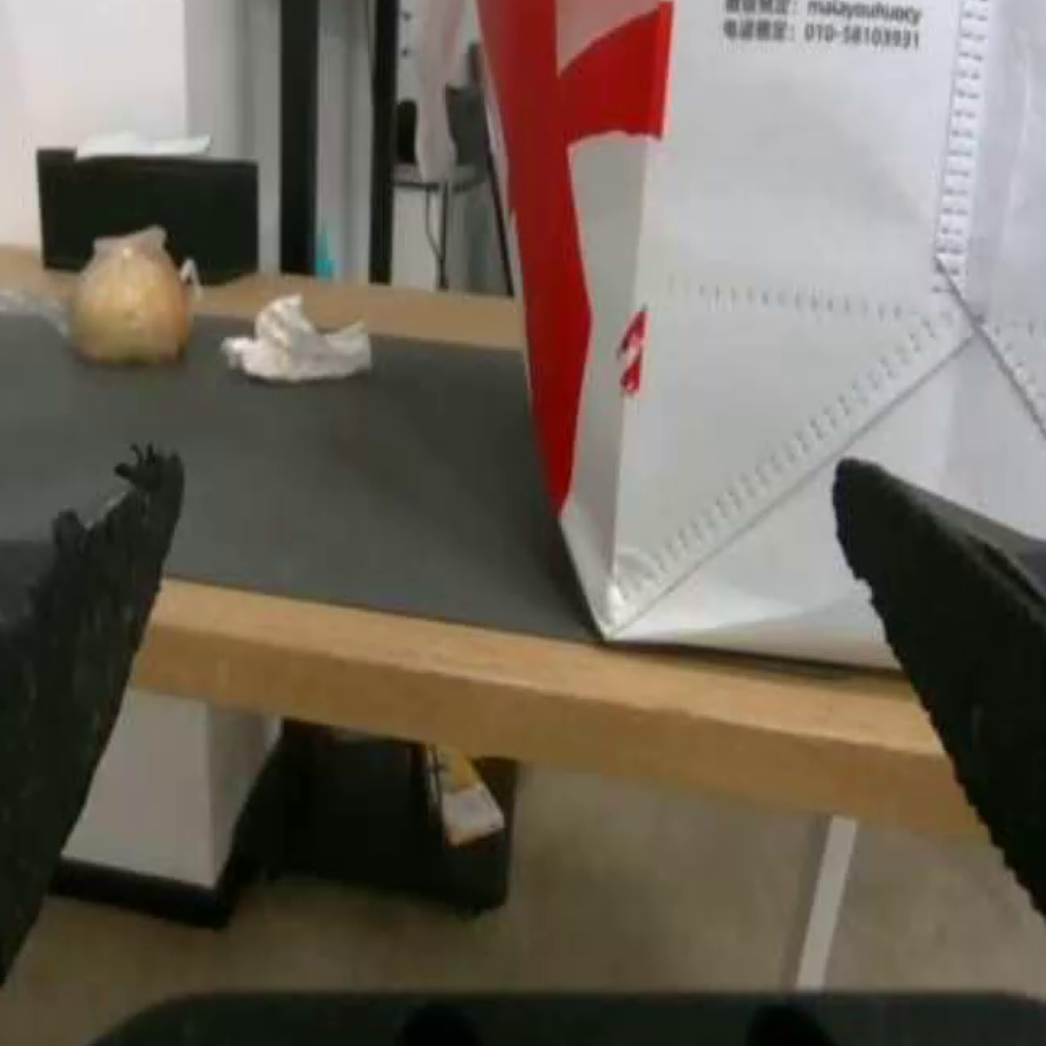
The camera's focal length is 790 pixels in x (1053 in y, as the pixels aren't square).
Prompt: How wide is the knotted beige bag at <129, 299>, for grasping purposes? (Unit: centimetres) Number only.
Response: 7.9

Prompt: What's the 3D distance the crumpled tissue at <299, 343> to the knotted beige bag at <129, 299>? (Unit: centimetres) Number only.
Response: 11.9

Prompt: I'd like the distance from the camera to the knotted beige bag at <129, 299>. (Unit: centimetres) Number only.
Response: 53.2

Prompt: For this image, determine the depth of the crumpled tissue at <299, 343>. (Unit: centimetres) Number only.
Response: 53.0

